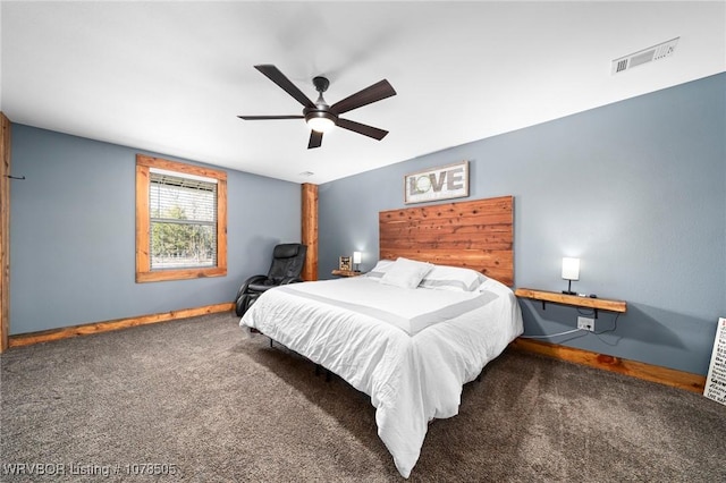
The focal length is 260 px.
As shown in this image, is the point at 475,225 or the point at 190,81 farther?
the point at 475,225

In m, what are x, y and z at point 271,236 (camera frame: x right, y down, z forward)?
(-1.79, -0.10, 5.10)

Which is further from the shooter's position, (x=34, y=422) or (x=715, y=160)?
(x=715, y=160)

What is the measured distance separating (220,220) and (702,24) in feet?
17.5

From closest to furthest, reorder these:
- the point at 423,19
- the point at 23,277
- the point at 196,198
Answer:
the point at 423,19 < the point at 23,277 < the point at 196,198

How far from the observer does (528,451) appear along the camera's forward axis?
57.1 inches

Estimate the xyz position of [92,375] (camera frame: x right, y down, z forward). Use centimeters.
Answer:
(-231, 115, 222)

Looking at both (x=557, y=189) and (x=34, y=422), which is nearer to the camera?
(x=34, y=422)

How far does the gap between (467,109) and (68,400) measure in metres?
4.02

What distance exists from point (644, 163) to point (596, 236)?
706mm

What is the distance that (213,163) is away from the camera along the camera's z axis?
4246mm

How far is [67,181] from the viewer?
3105 millimetres

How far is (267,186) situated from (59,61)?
316cm

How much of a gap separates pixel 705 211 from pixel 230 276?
5648 millimetres

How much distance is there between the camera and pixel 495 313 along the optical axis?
2.25 metres

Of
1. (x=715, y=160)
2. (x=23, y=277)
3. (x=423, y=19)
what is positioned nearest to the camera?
(x=423, y=19)

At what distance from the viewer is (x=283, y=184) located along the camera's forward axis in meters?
5.25

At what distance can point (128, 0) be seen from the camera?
1415 millimetres

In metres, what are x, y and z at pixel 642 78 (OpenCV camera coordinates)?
(2.23, -1.30, 2.08)

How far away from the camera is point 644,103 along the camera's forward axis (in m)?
2.28

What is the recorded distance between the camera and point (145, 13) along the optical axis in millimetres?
1491

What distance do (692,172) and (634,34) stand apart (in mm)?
1286

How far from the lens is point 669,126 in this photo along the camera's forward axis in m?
2.18
